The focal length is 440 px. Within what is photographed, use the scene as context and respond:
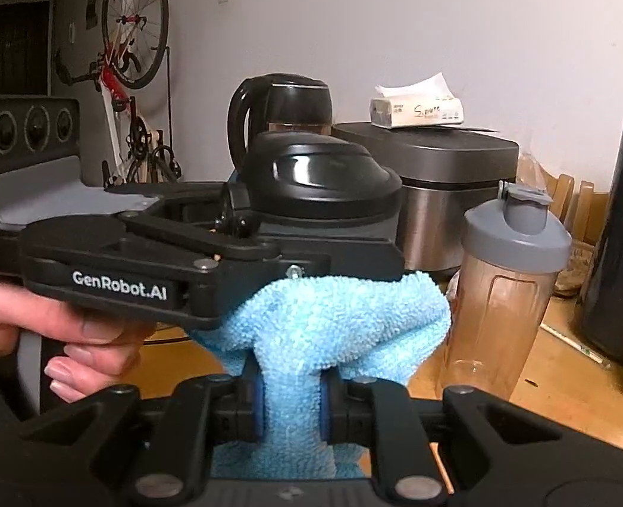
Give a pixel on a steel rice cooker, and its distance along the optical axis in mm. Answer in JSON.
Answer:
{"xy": [444, 182], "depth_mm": 526}

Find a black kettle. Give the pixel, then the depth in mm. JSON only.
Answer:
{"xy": [283, 100], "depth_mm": 722}

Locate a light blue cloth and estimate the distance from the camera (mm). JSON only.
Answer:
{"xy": [320, 319], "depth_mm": 113}

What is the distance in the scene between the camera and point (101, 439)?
63 millimetres

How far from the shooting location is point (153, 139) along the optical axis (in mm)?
1788

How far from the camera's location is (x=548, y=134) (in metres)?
0.83

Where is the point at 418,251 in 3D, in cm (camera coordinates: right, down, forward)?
(14.0, -0.3, 57.2)

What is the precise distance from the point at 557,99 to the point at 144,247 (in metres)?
0.93

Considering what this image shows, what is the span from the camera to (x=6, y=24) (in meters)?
2.98

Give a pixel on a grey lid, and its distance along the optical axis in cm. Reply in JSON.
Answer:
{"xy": [510, 240], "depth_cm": 29.4}

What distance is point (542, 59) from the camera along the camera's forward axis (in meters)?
0.79

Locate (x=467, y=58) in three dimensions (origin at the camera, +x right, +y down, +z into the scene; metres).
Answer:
(0.372, -0.455, 0.924)

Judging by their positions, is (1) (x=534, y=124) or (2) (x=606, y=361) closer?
(2) (x=606, y=361)

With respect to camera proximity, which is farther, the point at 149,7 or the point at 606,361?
the point at 149,7

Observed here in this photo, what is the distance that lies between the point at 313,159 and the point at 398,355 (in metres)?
0.08

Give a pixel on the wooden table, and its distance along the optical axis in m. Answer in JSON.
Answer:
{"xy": [557, 385], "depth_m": 0.407}

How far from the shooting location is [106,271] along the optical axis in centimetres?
12.4

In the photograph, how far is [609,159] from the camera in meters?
0.74

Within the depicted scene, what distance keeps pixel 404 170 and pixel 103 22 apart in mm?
2283

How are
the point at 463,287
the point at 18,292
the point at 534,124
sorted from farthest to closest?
the point at 534,124 → the point at 463,287 → the point at 18,292

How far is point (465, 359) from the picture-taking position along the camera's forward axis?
1.168 ft

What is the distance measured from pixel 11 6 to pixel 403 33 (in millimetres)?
3977
